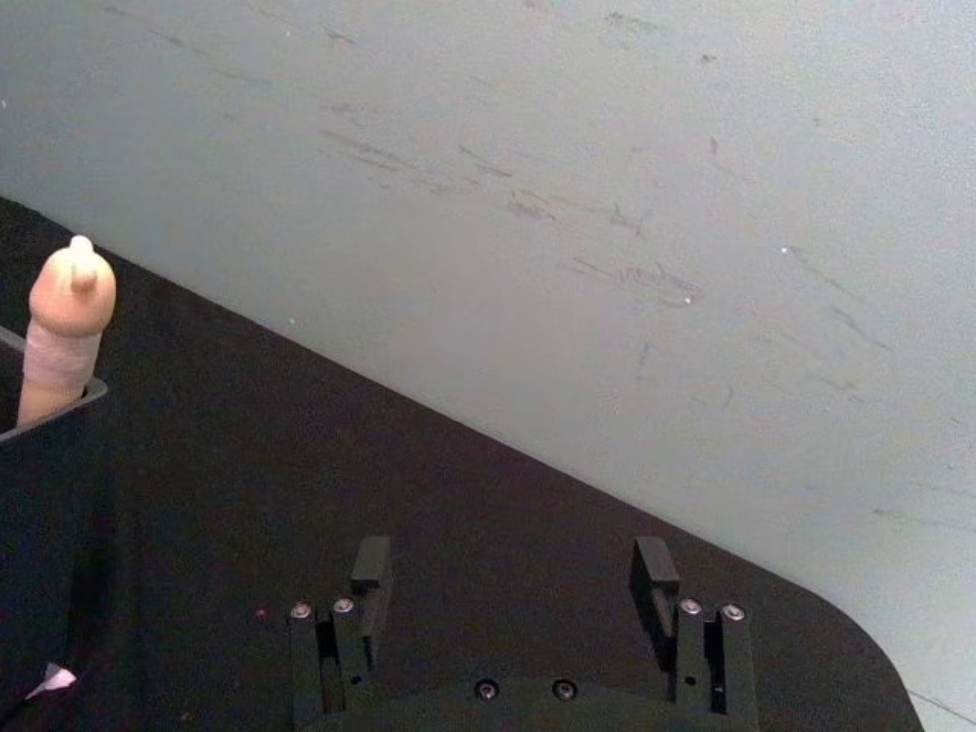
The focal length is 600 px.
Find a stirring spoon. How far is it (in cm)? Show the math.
Pixel: (69, 328)
Edges: (61, 409), (79, 236)
Size in pixels = sqrt((79 - 61)^2 + (409 - 236)^2) = 174 px
Real size ≈ 4.5 cm
Distance from the camera = focal length * real size / size in pixels = 600 * 4.5 / 174 = 15.5 cm
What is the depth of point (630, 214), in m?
0.378
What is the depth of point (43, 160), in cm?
48.7
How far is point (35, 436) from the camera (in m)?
0.146
